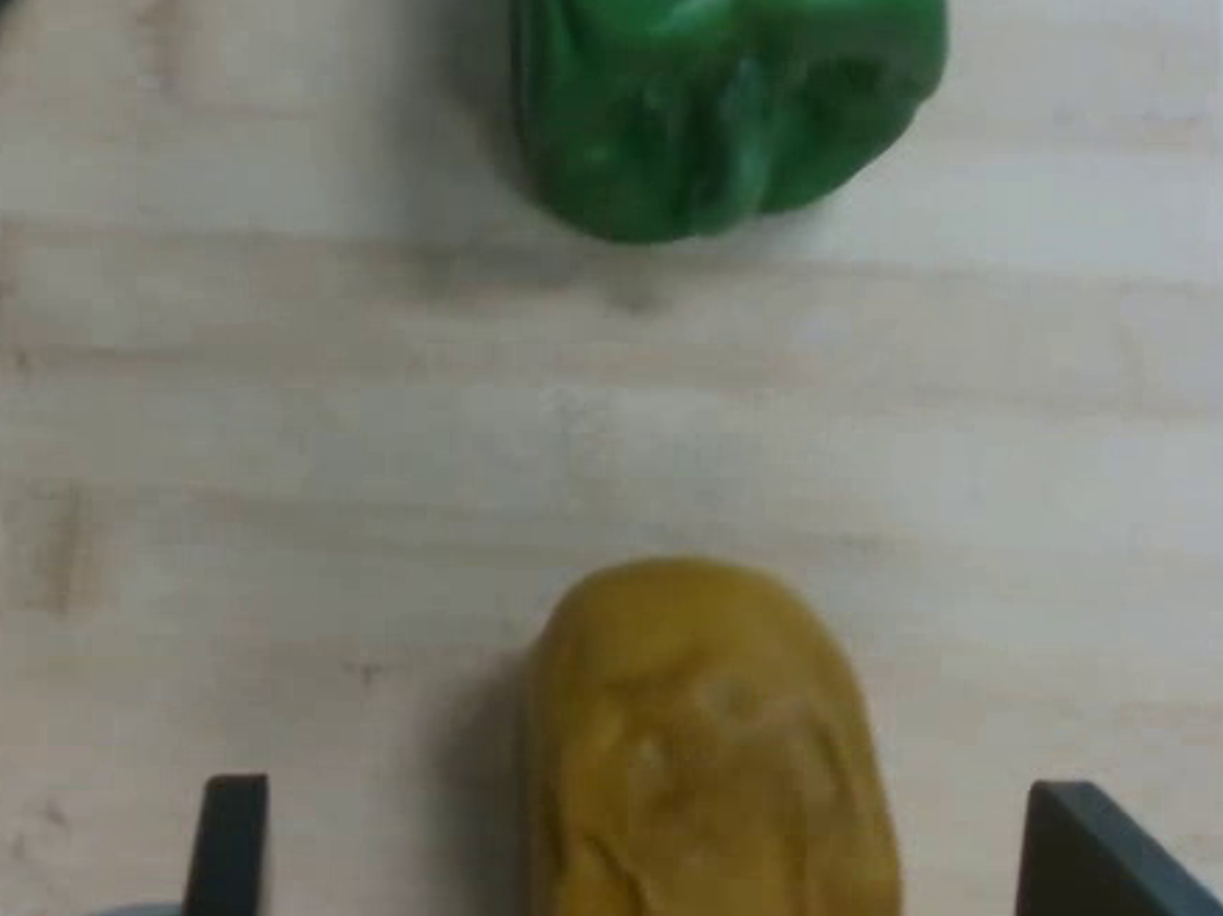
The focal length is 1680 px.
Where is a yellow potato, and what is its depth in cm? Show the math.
Location: (713, 816)
Endpoints: (526, 833), (892, 824)
Span in pixels = √((892 - 526)² + (833 - 824)²) = 366 px
Real span ≈ 4.7 cm
Distance from the camera = focal length · real span / span in pixels = 1680 · 4.7 / 366 = 21.6 cm
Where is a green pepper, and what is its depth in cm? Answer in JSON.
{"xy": [724, 23], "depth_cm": 23.4}
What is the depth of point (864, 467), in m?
0.279
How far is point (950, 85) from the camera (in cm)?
29.2
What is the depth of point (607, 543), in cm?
27.8
